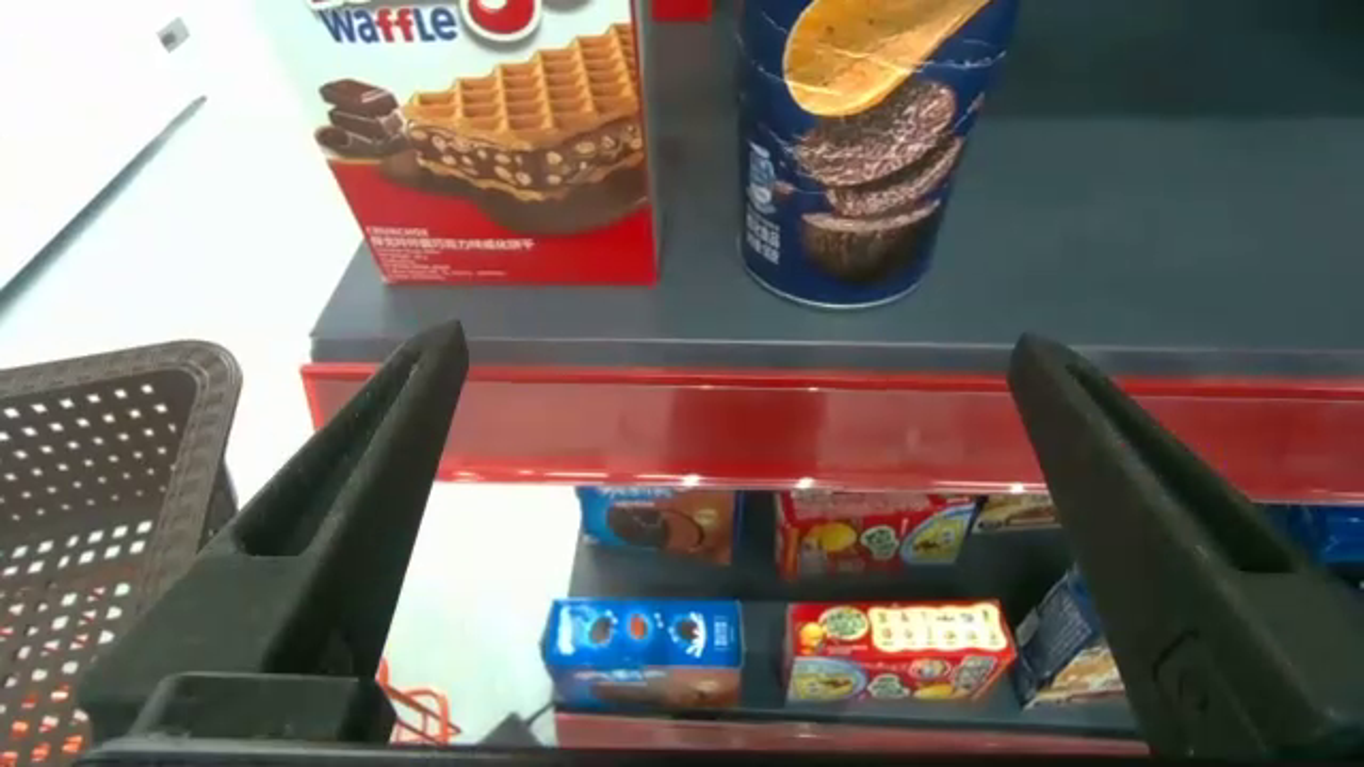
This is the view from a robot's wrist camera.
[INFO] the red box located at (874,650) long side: 6.0 inches
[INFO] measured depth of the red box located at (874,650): 18.5 inches
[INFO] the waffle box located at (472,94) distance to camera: 7.4 inches
